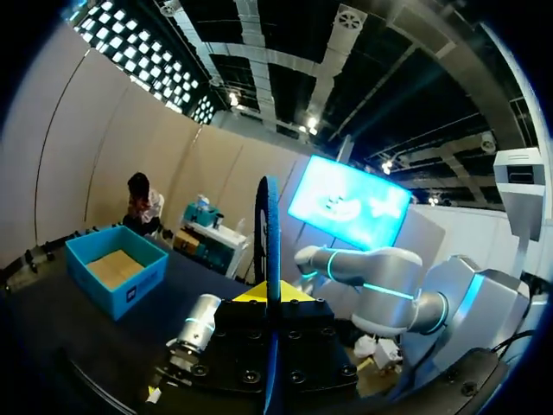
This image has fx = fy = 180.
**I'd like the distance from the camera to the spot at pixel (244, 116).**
311.7 in from the camera.

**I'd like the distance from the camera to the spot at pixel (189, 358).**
12.0 in from the camera.

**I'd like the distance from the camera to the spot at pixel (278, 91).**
227.4 in from the camera.

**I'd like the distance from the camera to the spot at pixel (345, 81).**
160.8 in from the camera.

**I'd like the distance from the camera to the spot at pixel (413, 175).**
241.5 in from the camera.

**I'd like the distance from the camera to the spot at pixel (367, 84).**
147.4 in from the camera.

